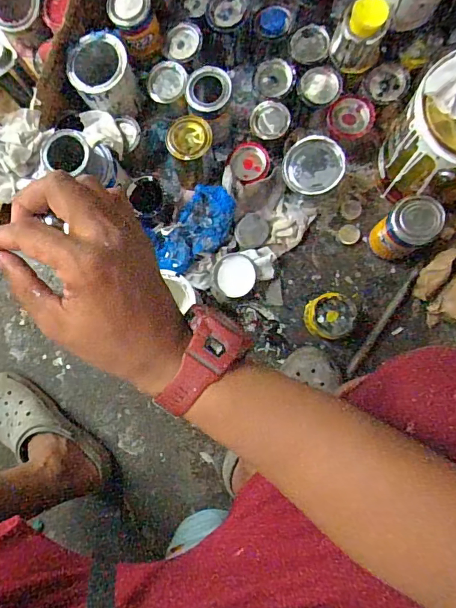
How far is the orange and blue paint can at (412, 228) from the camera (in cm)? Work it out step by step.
Endpoints: (369, 247), (442, 206)
Real size: about 13.5 cm
Apparent size = sqrt((442 - 369)^2 + (247 - 206)^2) = 84 px
Focal length: about 420 px
Distance from the camera = focal length * real size / apparent size = 420 * 13.5 / 84 = 67.5 cm
